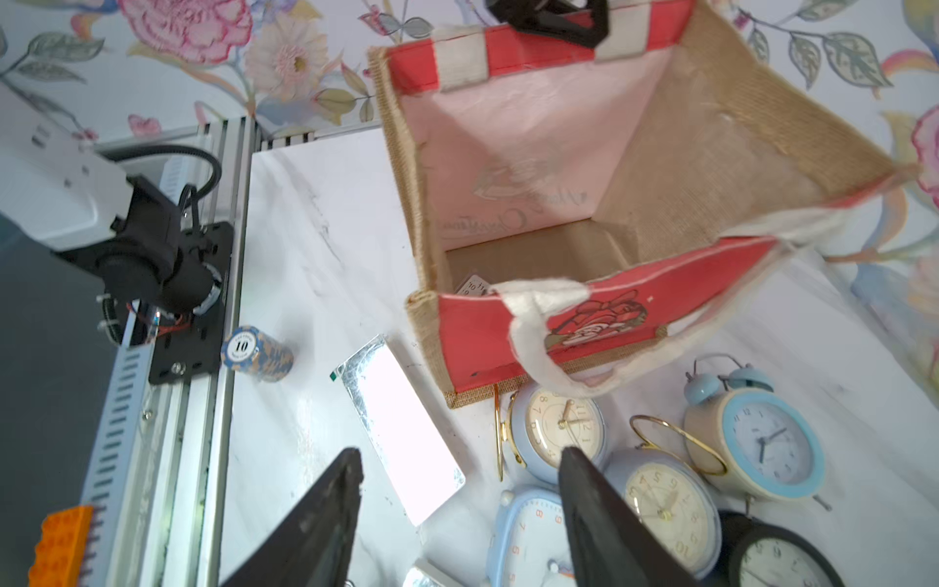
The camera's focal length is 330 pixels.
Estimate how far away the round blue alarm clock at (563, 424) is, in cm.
29.2
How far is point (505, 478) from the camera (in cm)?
31.1
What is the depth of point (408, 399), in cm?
32.5
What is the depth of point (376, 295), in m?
0.402
